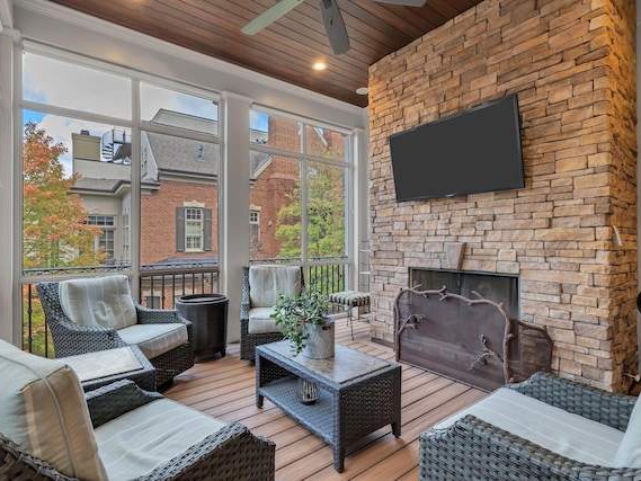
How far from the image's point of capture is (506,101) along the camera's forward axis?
295 cm

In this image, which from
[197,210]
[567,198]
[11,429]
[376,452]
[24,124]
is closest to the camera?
[11,429]

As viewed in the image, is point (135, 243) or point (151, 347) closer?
point (151, 347)

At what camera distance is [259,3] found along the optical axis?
3122 mm

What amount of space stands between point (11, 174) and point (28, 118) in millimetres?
571

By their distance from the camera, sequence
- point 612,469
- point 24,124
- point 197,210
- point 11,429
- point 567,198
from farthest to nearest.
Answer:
point 197,210, point 24,124, point 567,198, point 612,469, point 11,429

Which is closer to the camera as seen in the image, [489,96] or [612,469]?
[612,469]

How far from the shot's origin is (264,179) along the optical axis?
15.5 feet

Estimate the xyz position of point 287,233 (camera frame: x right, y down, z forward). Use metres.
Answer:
(-0.47, -0.10, 5.02)

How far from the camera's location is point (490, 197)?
3.18 metres

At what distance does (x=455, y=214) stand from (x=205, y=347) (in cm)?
280

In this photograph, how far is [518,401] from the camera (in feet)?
5.69

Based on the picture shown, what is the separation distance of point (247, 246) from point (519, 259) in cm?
295

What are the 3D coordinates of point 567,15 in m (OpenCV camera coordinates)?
(1.84, -1.68, 2.70)

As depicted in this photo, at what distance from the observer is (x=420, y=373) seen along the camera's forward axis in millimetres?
3333

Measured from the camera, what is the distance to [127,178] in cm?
373

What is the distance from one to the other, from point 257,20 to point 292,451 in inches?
118

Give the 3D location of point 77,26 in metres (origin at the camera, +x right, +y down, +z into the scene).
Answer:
(-2.32, -2.04, 3.34)

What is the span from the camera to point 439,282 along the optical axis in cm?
359

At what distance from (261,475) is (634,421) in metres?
1.28

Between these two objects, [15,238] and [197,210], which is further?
[197,210]

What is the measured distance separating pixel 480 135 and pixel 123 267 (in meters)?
3.73

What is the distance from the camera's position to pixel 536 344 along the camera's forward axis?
2847mm
